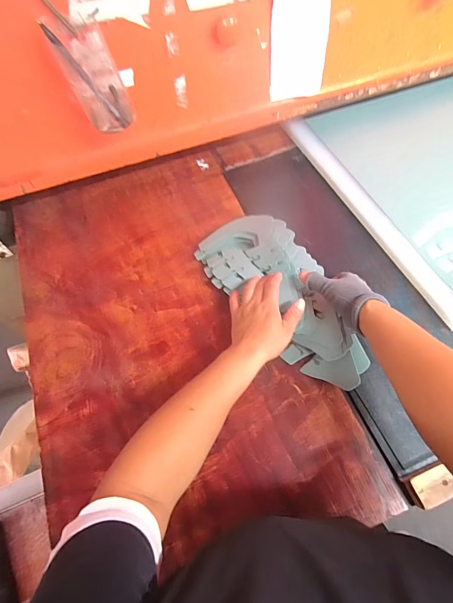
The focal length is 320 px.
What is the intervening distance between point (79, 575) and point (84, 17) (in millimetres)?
570

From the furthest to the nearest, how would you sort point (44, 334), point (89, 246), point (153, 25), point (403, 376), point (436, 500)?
1. point (89, 246)
2. point (44, 334)
3. point (153, 25)
4. point (436, 500)
5. point (403, 376)

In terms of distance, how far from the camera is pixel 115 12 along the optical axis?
1.351 feet

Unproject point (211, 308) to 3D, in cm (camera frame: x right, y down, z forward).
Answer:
(-2.5, 1.2, 51.8)

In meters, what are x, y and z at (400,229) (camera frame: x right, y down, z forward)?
(0.289, -0.119, 0.537)

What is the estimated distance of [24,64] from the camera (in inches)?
17.12

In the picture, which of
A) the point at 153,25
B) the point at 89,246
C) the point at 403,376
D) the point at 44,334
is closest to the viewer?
the point at 403,376

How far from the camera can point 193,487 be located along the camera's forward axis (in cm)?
41.0

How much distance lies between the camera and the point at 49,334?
0.509 m

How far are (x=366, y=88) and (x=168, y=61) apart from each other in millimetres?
380

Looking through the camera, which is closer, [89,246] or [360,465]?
[360,465]

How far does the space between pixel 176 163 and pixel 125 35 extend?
0.247 meters

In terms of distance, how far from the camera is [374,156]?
0.690 metres

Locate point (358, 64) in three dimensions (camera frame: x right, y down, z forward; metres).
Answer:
(0.236, -0.423, 0.578)

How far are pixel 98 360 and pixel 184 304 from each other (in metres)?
0.155

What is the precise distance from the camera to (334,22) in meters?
0.509

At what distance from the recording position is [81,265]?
57.1 cm

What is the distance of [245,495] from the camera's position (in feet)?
1.330

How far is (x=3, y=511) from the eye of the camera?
0.596 m

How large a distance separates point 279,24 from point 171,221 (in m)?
0.345

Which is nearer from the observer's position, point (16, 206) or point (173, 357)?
point (173, 357)

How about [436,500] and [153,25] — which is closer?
[436,500]

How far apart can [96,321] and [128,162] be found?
282 mm
